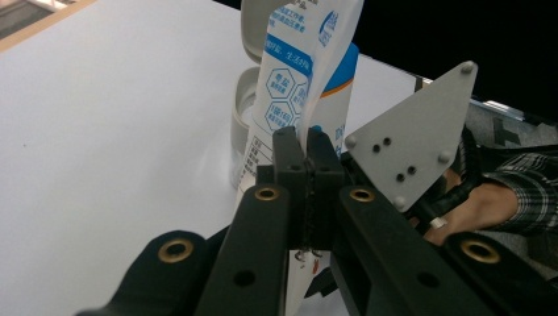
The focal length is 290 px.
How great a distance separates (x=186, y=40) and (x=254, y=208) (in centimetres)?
42.0

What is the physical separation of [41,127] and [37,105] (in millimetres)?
33

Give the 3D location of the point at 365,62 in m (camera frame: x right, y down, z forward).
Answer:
(0.138, -0.154, 0.459)

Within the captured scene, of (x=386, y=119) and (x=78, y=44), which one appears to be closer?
(x=386, y=119)

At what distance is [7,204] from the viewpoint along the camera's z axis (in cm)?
25.1

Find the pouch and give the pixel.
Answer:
(298, 59)

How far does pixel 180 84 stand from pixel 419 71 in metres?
1.373

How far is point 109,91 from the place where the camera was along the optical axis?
0.344m

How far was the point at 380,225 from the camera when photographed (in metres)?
0.066

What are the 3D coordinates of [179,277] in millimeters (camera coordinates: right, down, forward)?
(-19, 23, 54)

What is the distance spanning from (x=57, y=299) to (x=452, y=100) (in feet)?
0.996

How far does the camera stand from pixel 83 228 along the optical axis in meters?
0.250

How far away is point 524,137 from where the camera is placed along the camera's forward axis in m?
1.393

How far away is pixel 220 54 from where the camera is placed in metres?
0.416

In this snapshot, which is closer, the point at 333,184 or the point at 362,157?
the point at 333,184

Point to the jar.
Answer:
[242, 121]

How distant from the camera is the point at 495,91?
1355 mm

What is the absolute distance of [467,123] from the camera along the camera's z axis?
1.388 metres

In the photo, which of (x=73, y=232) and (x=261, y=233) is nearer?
(x=261, y=233)
